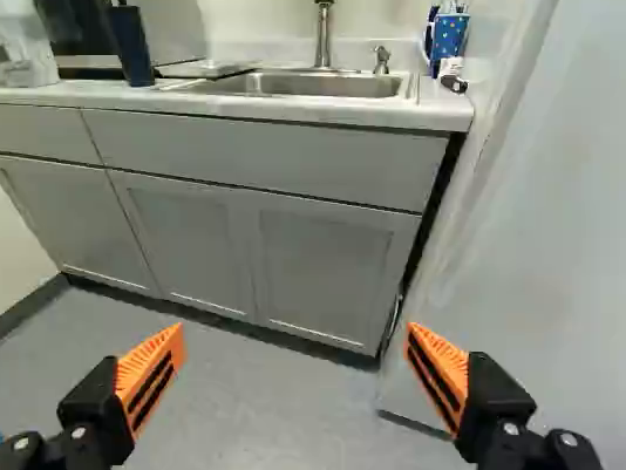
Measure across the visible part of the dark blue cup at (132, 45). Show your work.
True size ≈ 7.5 cm
Edge pixels: (116, 49), (146, 42)
Apparent size = √((146 - 116)² + (49 - 42)²) = 31 px
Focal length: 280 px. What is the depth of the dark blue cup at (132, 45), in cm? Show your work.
Distance = focal length × true size / apparent size = 280 × 7.5 / 31 = 67.7 cm
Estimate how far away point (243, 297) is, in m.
1.033
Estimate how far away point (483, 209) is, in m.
0.433
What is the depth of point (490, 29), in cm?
48.4
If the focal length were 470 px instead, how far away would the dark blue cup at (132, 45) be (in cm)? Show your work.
Distance = focal length × true size / apparent size = 470 × 7.5 / 31 = 113.7 cm
